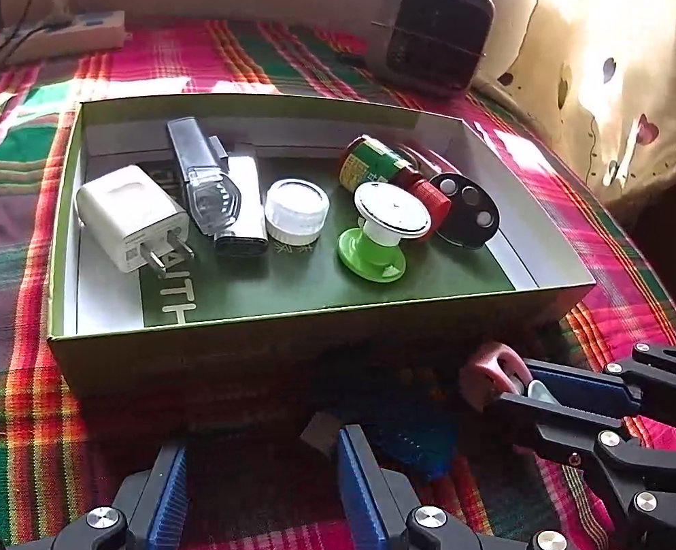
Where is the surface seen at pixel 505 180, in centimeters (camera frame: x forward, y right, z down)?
(25.0, 10.8, -6.2)

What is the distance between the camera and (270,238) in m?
0.187

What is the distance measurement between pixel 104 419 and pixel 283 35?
0.468 metres

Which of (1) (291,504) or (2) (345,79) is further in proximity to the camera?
(2) (345,79)

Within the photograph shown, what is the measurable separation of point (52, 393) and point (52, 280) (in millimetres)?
42

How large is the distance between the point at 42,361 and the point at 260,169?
14.9cm

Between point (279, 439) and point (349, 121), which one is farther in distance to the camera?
point (349, 121)

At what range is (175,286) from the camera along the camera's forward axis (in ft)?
0.502

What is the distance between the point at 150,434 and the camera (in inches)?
4.52

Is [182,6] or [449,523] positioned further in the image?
[182,6]

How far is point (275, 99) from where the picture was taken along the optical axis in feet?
0.714

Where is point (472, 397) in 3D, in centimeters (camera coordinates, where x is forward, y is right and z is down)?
(15.3, 5.4, 4.5)

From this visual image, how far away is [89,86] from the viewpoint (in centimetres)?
25.2

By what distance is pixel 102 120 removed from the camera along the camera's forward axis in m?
0.182

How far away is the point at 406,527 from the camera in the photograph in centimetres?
7.3

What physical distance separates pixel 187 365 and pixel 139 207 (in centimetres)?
7.0

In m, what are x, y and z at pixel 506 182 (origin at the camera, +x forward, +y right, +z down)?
(0.249, 0.108, -0.060)

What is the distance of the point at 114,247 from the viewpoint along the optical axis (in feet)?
0.462

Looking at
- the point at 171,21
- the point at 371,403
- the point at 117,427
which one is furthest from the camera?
the point at 171,21

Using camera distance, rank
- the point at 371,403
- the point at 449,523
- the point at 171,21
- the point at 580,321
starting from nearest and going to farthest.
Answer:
the point at 449,523, the point at 371,403, the point at 580,321, the point at 171,21

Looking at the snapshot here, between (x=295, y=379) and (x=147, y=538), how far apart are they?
0.281 feet

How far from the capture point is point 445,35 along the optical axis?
35.8cm

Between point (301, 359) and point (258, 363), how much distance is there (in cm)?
1.6
